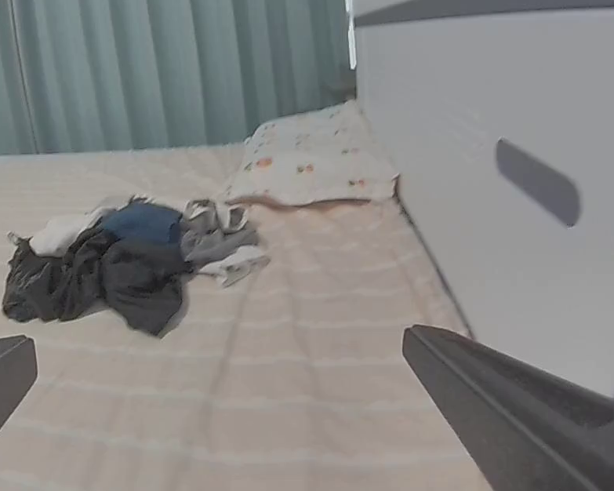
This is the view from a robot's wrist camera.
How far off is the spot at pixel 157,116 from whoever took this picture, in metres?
1.803 m
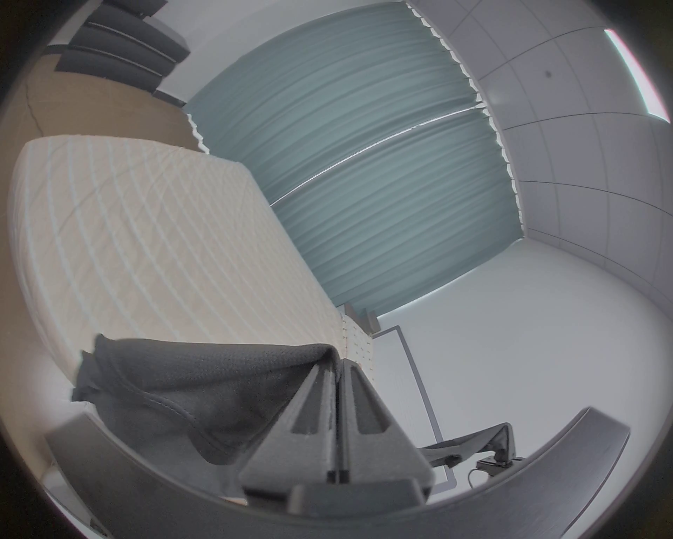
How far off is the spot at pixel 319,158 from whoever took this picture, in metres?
1.499 m
